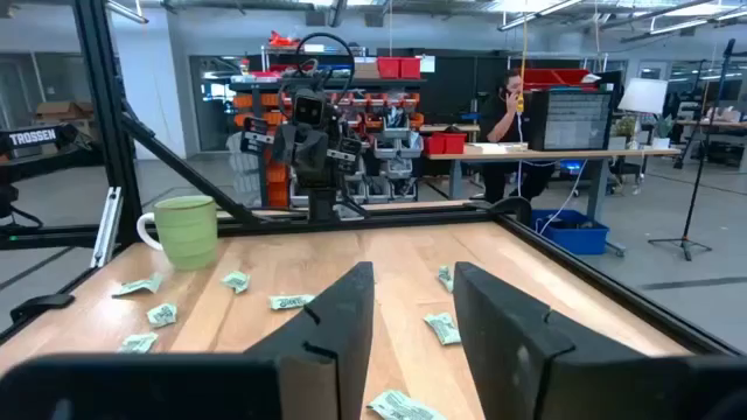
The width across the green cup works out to 12.0 cm.
